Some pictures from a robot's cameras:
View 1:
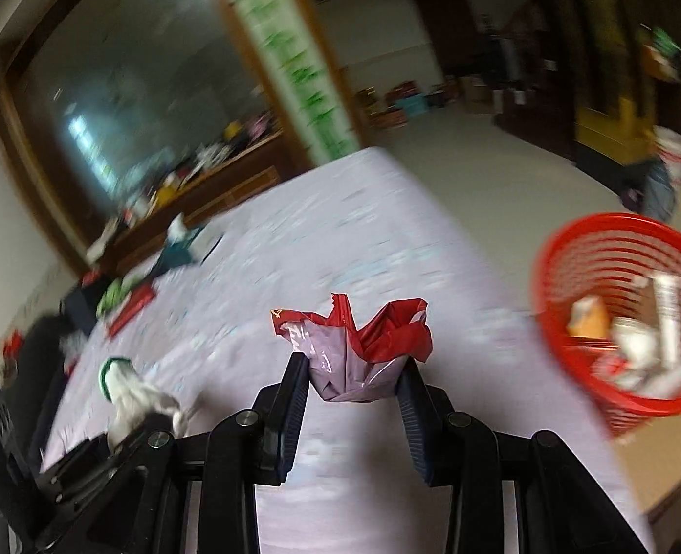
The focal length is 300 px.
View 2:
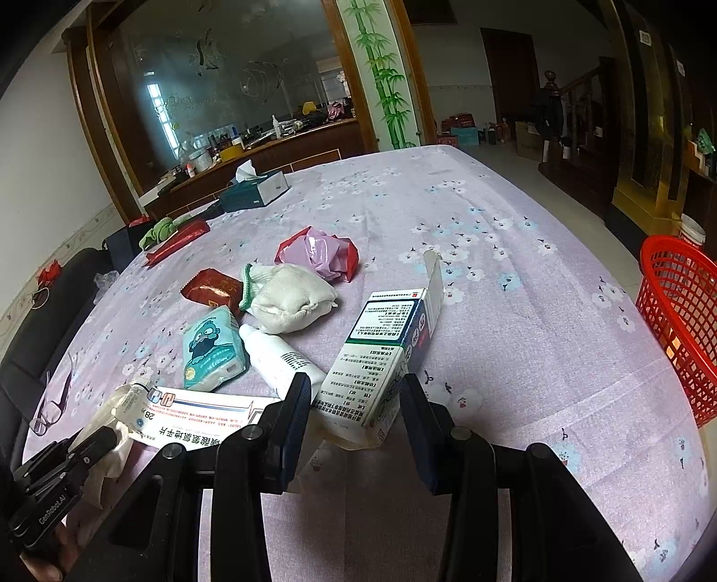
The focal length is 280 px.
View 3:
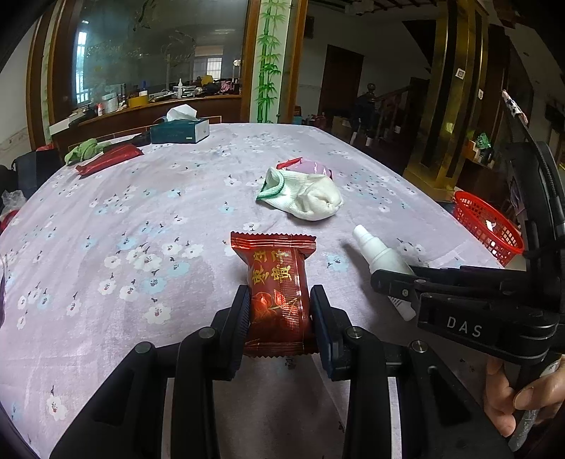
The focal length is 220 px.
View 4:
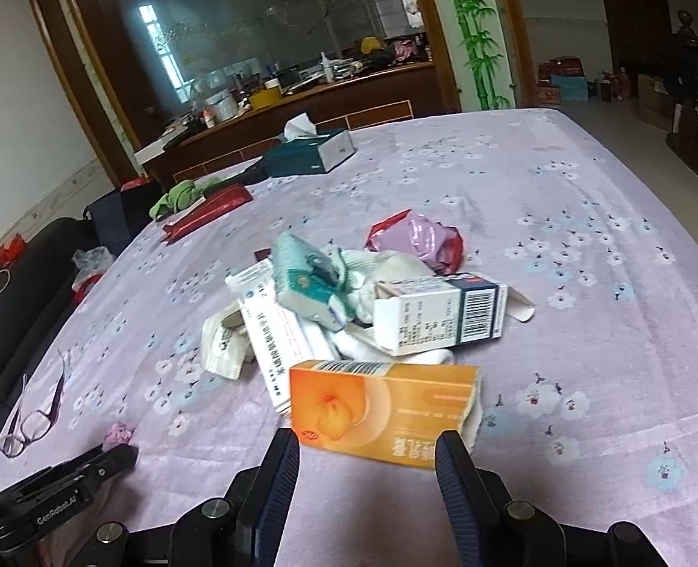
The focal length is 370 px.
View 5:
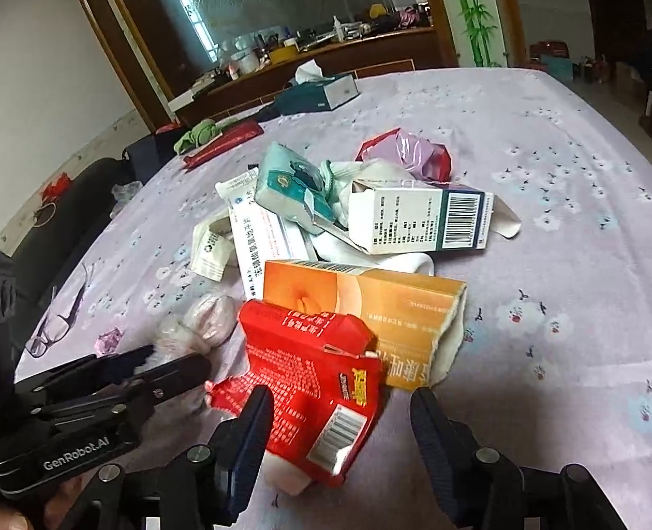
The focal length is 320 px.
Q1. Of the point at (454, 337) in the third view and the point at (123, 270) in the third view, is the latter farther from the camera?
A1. yes

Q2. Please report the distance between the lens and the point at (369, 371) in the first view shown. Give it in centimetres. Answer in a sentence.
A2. The camera depth at the point at (369, 371) in the first view shown is 10.5 cm.

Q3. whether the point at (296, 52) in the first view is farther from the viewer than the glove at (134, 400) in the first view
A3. yes

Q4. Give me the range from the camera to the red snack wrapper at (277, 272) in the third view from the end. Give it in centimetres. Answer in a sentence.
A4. The estimated depth of the red snack wrapper at (277, 272) in the third view from the end from the camera is 11.0 cm.

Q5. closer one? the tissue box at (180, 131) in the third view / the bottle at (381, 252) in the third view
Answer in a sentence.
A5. Of the tissue box at (180, 131) in the third view and the bottle at (381, 252) in the third view, the camera is closer to the bottle.

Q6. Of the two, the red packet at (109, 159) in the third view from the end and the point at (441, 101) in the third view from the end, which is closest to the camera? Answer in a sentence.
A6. Of the red packet at (109, 159) in the third view from the end and the point at (441, 101) in the third view from the end, the one in front from the camera's view is the red packet at (109, 159) in the third view from the end.

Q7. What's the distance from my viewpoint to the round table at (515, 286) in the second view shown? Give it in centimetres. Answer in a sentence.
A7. As far as I can tell, the round table at (515, 286) in the second view shown is 19.1 cm from the camera.

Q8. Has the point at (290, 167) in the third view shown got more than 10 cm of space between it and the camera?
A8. yes

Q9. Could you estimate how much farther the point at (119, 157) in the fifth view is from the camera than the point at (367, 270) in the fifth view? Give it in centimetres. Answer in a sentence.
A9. The additional distance from the camera to the point at (119, 157) in the fifth view, beyond the point at (367, 270) in the fifth view, is 133.4 cm.

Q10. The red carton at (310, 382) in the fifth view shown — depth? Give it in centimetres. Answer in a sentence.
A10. The red carton at (310, 382) in the fifth view shown is at a depth of 14.5 cm.

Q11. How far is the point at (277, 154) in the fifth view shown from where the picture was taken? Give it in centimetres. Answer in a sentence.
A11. The distance between the lens and the point at (277, 154) in the fifth view shown is 22.2 cm.

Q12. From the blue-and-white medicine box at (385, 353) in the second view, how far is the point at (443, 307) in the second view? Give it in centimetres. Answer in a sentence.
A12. The distance separating the blue-and-white medicine box at (385, 353) in the second view and the point at (443, 307) in the second view is roughly 9.7 cm.

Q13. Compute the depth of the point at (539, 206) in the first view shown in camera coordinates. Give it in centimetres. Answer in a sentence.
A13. The estimated depth of the point at (539, 206) in the first view shown from the camera is 141.6 cm.

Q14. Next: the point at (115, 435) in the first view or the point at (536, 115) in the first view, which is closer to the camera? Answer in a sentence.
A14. Between the point at (115, 435) in the first view and the point at (536, 115) in the first view, the one more in the foreground is the point at (115, 435) in the first view.

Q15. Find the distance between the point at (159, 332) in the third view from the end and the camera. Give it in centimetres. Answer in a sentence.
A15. The distance from the camera to the point at (159, 332) in the third view from the end comes out to 12.7 cm.

